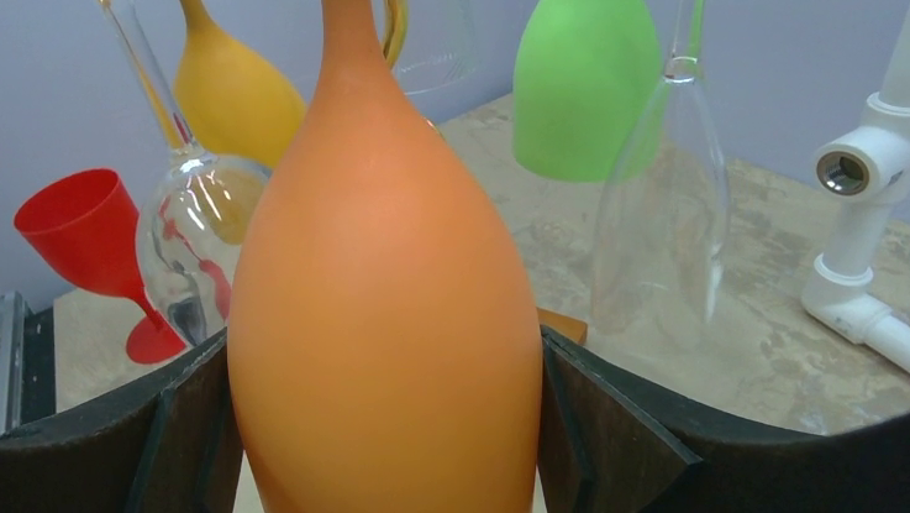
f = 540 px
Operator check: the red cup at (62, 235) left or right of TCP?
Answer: left
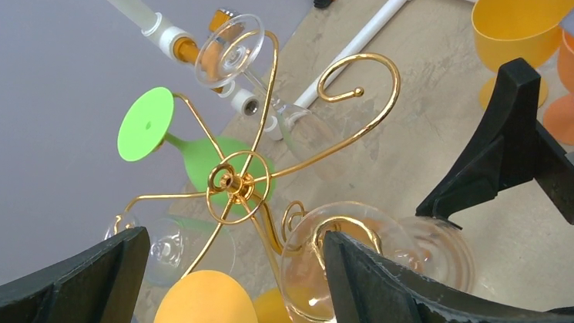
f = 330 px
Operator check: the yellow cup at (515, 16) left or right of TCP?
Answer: right
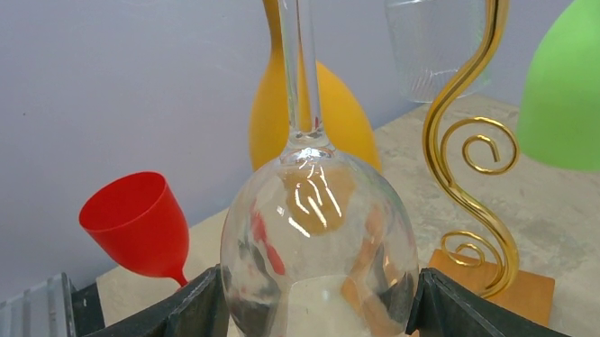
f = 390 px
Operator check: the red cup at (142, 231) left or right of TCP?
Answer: left
